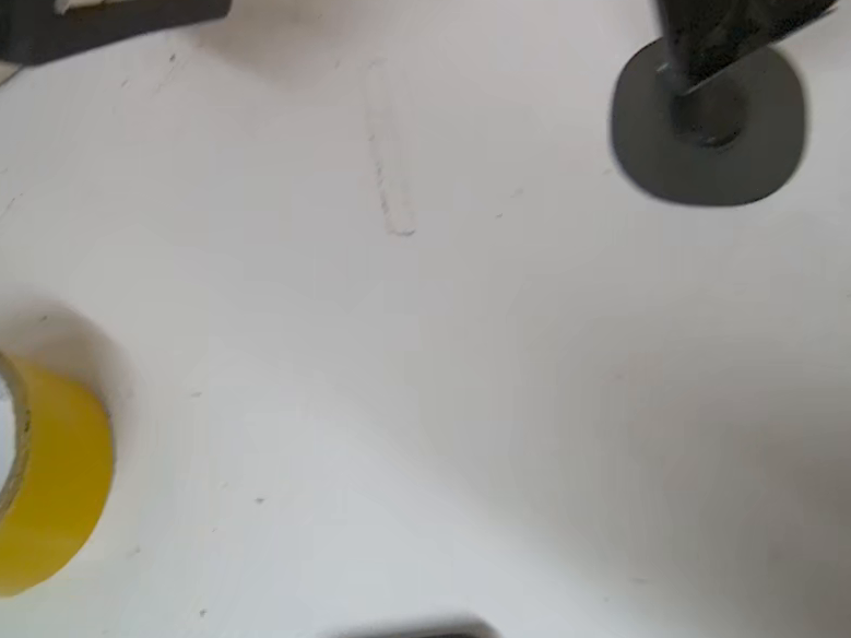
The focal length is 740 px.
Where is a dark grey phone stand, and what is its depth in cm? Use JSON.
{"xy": [705, 143], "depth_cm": 30.8}
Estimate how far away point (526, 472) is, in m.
0.28
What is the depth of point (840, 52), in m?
0.31
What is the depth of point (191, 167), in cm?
34.9
